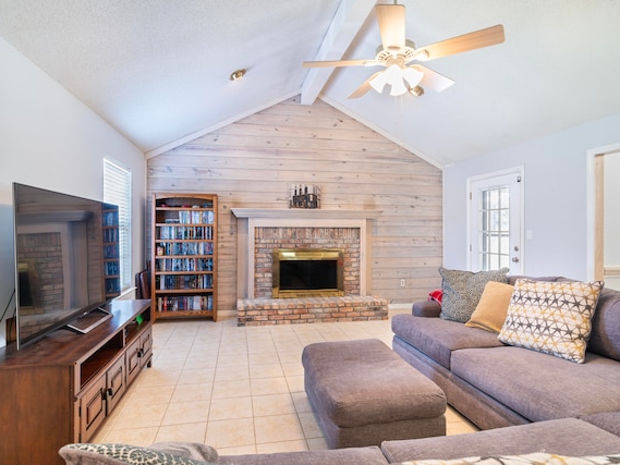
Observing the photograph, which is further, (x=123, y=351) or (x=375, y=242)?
(x=375, y=242)

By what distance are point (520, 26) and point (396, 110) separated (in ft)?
6.57

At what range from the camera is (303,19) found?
294cm

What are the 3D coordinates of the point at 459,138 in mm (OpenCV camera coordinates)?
(2056, -1295, 4663)

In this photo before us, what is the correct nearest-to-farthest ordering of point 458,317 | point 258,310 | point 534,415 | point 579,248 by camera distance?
point 534,415, point 458,317, point 579,248, point 258,310

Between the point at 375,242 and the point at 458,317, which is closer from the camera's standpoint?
the point at 458,317

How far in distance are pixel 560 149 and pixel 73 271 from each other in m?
4.68

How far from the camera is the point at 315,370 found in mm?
1991

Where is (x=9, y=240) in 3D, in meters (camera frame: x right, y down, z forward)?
(-1.76, 0.04, 1.89)

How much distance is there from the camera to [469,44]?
6.89 feet

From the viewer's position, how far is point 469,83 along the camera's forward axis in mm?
3552

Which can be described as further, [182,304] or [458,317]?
[182,304]

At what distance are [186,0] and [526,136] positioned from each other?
12.7 ft

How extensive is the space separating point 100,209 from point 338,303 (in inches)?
123

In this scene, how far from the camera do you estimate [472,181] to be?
4.99m

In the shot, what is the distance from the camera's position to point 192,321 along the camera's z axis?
14.8 feet

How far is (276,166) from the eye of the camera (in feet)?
16.2

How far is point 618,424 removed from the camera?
4.41 feet

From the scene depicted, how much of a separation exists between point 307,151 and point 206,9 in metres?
2.91

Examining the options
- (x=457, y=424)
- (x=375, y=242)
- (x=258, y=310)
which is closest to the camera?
(x=457, y=424)

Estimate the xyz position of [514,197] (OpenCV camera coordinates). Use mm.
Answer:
(2581, -440, 4285)

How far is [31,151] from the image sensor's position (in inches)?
81.3

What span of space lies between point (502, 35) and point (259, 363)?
3064 millimetres
